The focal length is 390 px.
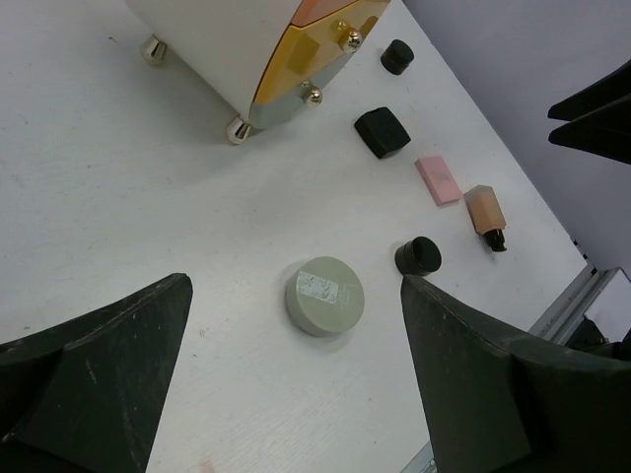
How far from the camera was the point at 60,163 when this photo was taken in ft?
1.103

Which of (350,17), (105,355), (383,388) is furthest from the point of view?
(383,388)

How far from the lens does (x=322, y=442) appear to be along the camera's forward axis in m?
0.340

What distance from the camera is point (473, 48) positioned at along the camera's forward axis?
75.7 centimetres

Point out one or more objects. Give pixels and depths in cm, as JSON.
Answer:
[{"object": "black jar", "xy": [418, 256], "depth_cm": 44.4}, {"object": "compact", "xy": [324, 296], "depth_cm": 37.0}]

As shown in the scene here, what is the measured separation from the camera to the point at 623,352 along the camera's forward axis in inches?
18.16

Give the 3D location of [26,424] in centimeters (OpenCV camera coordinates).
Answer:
(-4.8, 3.1, 6.5)

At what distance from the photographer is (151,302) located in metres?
0.116

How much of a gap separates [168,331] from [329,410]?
0.268m

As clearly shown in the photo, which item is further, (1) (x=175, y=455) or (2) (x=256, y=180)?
(2) (x=256, y=180)

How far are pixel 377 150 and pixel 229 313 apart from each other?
12.00 inches

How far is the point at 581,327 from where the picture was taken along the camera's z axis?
1.891ft

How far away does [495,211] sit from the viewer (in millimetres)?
551

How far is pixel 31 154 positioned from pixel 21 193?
3.9cm

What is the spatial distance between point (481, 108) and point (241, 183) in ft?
1.964

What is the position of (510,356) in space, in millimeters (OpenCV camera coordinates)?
(38, 22, 72)

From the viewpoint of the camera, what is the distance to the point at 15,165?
31.9 centimetres

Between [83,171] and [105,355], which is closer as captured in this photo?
[105,355]
